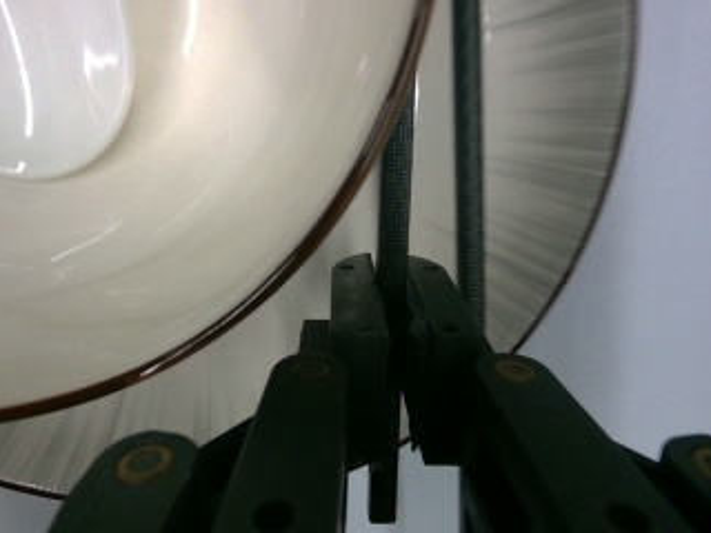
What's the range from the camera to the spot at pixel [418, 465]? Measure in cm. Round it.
Somewhere near 16 centimetres.
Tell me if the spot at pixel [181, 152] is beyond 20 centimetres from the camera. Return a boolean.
false
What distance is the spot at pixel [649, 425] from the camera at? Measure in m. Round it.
Estimated at 0.17 metres.
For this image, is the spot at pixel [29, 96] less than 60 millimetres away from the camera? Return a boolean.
false
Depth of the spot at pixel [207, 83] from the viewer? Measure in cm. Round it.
10 centimetres from the camera.
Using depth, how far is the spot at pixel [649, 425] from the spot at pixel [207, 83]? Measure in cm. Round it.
18 centimetres or so.
